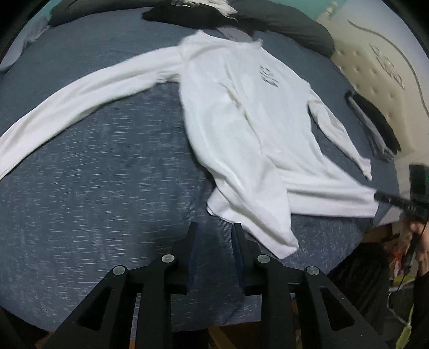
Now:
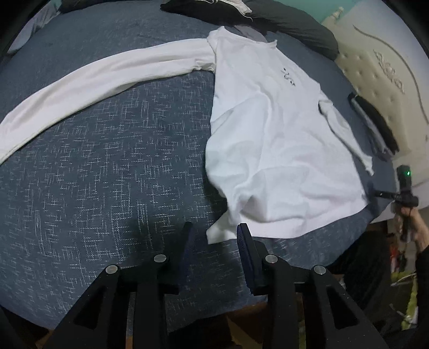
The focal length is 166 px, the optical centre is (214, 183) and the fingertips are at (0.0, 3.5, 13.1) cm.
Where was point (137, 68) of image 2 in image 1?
[101, 89]
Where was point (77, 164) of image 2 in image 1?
[49, 190]
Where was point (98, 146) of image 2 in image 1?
[65, 173]
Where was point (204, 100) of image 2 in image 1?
[166, 116]
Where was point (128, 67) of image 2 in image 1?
[93, 90]
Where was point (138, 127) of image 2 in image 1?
[97, 153]
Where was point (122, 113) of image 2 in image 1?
[85, 139]
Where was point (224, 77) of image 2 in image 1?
[191, 86]
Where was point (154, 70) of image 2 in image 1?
[116, 90]
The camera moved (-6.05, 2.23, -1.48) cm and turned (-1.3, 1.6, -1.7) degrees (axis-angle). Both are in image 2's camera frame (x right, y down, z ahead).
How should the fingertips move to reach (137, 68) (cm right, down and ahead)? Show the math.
In image 1: (101, 89)
Lens distortion: too large to triangulate
Estimated depth ≈ 19.7 cm
Right of the camera ≈ -12.5 cm
Down from the camera ≈ -18.6 cm
From the fingertips = (right, down, depth) - fingertips = (-12.5, -18.6, 19.7) - (0.0, 3.5, 13.1) = (-12.5, -22.1, 6.6) cm
Between the fingers? no
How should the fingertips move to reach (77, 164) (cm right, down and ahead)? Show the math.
In image 1: (49, 190)
Lens distortion: too large to triangulate
Estimated depth ≈ 14.3 cm
Right of the camera ≈ -16.2 cm
Down from the camera ≈ -2.2 cm
From the fingertips = (right, down, depth) - fingertips = (-16.2, -2.2, 14.3) - (0.0, 3.5, 13.1) = (-16.2, -5.7, 1.2) cm
Between the fingers? no
